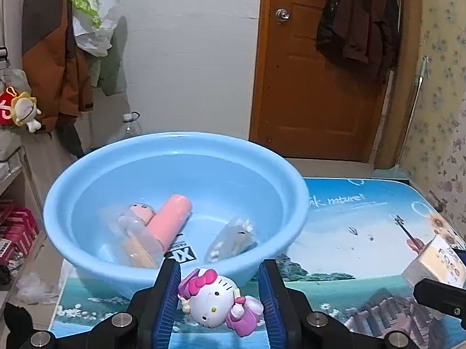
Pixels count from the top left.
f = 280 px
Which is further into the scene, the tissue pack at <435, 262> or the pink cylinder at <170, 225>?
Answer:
the pink cylinder
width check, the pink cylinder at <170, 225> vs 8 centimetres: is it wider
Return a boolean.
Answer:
false
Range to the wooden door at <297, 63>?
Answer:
about 141.7 centimetres
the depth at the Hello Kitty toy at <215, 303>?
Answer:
about 10.4 centimetres
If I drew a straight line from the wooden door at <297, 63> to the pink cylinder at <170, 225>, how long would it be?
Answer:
about 144.6 centimetres
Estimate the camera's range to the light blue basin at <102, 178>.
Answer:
about 31.4 centimetres
